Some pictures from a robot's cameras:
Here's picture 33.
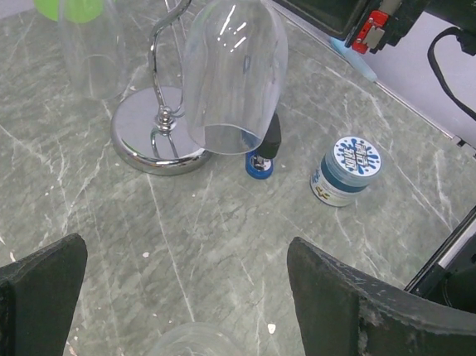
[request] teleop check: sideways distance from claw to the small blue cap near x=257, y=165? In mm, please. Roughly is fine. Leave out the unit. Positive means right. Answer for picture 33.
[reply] 78
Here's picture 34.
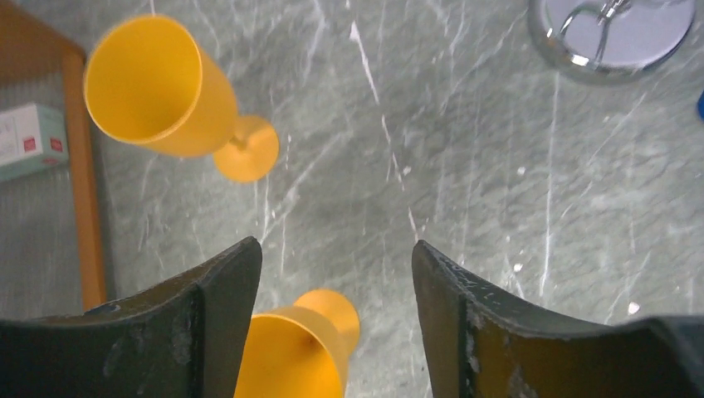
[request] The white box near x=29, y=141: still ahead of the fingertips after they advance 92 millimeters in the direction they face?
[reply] Yes.
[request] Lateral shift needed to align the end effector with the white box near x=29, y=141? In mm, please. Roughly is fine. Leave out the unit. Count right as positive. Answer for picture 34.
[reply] -320
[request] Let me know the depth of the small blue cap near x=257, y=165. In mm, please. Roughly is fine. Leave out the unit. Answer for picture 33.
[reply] 471
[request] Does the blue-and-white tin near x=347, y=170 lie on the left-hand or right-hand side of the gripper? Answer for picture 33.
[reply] right
